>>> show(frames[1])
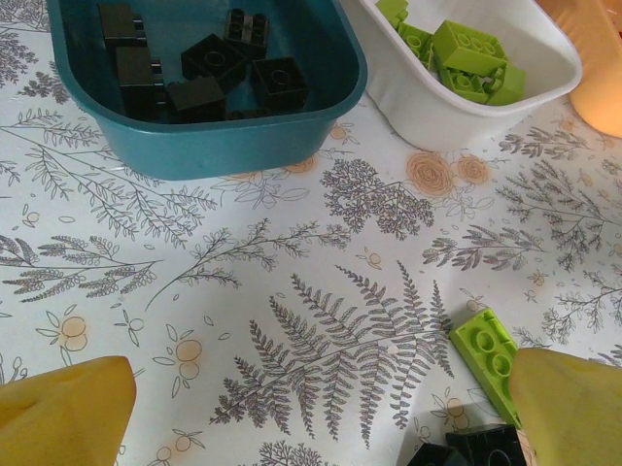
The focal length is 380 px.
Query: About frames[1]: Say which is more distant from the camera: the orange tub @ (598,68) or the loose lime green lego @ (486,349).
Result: orange tub
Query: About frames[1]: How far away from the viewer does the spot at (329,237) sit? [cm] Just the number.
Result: 24.7
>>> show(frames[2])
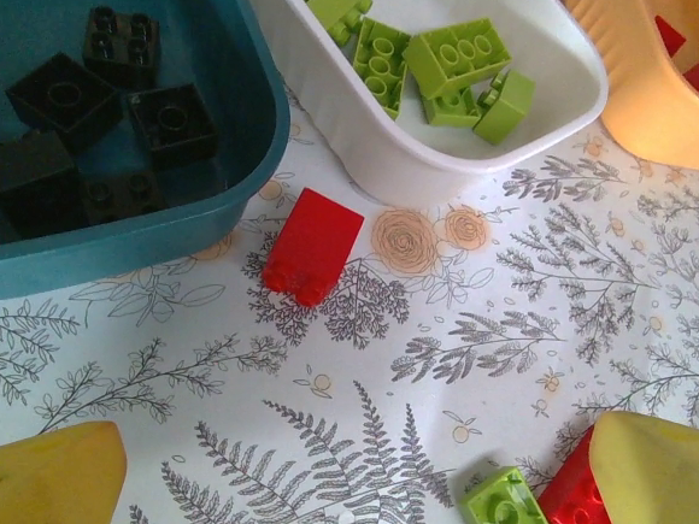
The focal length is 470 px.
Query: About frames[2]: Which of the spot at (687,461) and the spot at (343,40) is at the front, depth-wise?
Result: spot at (687,461)
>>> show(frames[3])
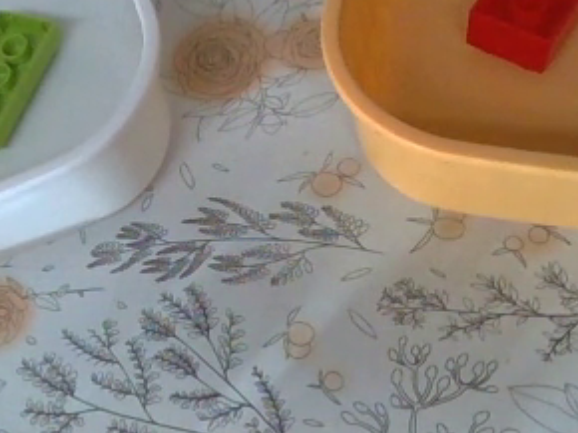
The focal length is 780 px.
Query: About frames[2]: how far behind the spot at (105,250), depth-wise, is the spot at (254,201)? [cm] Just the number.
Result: 8.3
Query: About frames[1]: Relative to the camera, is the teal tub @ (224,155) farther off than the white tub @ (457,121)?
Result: No.
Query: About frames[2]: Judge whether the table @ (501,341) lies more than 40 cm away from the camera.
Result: No.
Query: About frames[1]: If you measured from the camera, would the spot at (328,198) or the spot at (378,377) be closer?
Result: spot at (378,377)
